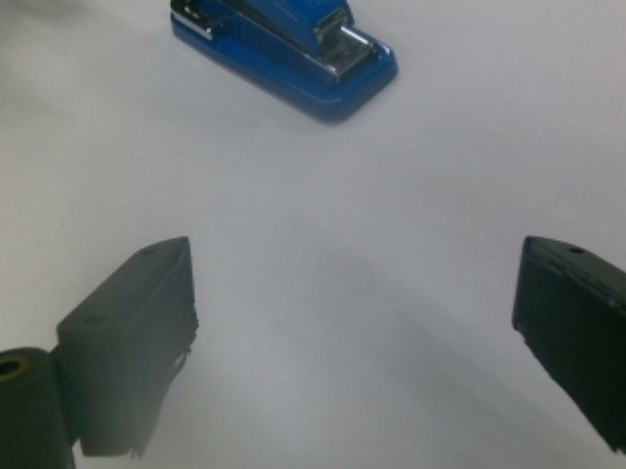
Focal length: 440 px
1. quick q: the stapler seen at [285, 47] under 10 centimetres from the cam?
Nope
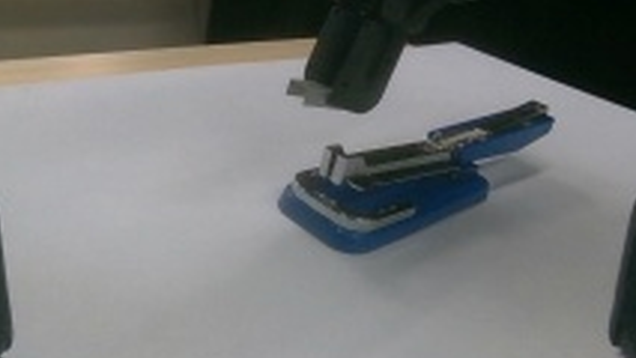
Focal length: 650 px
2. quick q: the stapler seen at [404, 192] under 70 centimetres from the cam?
Yep
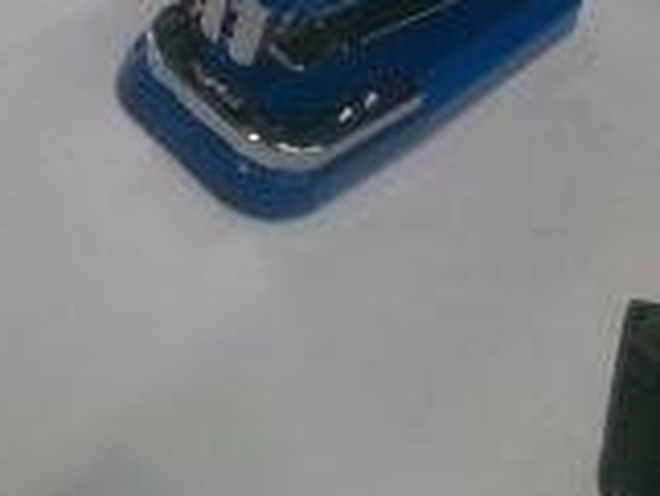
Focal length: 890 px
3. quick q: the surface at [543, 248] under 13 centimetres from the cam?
Nope
